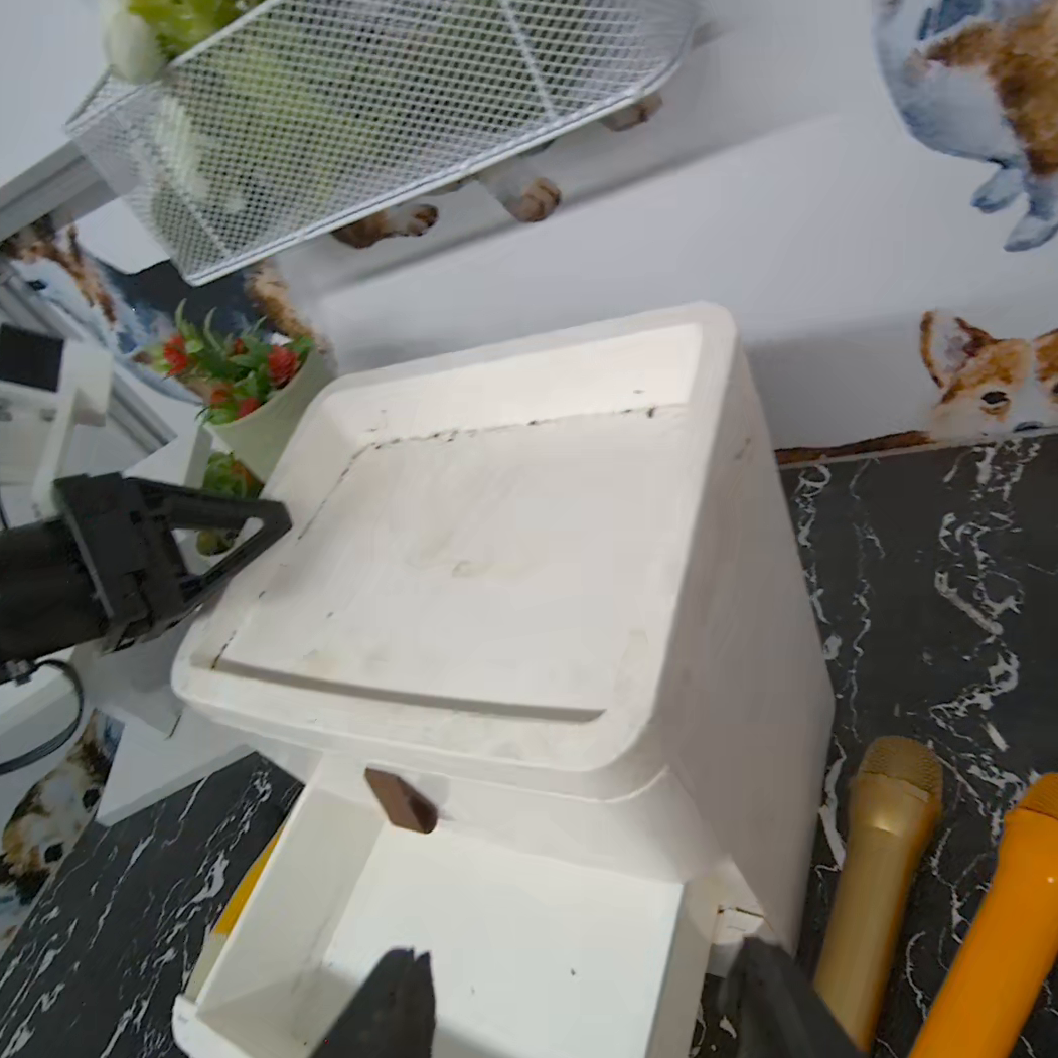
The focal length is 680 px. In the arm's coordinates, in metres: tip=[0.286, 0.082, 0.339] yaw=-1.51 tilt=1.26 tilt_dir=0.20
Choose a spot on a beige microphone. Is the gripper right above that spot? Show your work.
Beige microphone: at (898, 781)
Going straight down, the gripper lands: below the picture
Offset right in the picture ≈ 0.061 m
Offset up in the picture ≈ 0.163 m
Picture right, in the arm's axes = (cos(yaw), sin(yaw)) = (cos(-1.51), sin(-1.51)) = (0.061, -0.998)
Picture up, in the arm's axes = (-sin(yaw), cos(yaw)) = (0.998, 0.061)
Move = offset right × picture right + offset up × picture up = 0.061 × (0.061, -0.998) + 0.163 × (0.998, 0.061) = (0.166, -0.051) m
Target = tip + move = (0.286, 0.082) + (0.166, -0.051) = (0.452, 0.031) m
Distance to move = √(0.166² + (-0.051)²) = 0.174 m
Lined up (within 0.02 m)? 0.174 ≥ 0.02, so no
